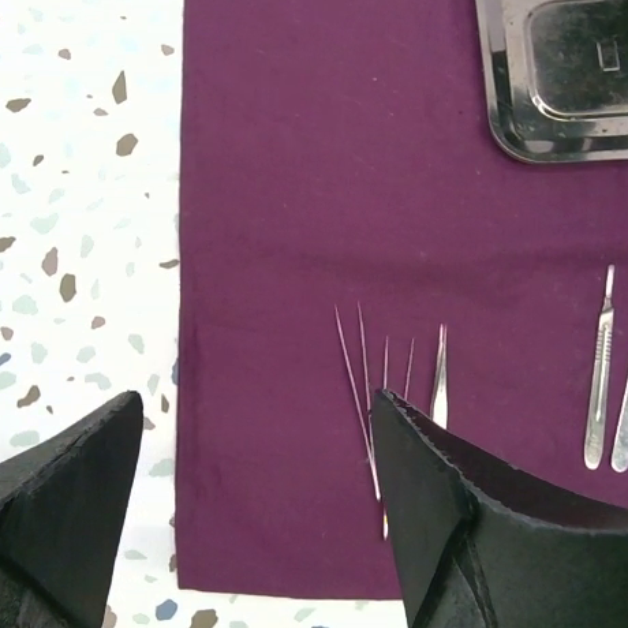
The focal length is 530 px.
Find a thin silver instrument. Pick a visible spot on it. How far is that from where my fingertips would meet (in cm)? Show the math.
Where the fingertips would meet: at (258, 398), depth ≈ 14.8 cm
Thin silver instrument: at (595, 432), depth ≈ 34.6 cm
Forward = object depth − fingertip depth = 34.6 − 14.8 = 19.8 cm
Right of the fingertips ≈ 21.1 cm
Down from the fingertips ≈ 5.6 cm
Distance = √(forward² + right² + down²) = √(19.8² + 21.1² + 5.6²) = 29.5 cm
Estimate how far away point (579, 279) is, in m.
0.36
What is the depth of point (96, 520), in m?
0.11
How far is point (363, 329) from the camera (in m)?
0.36
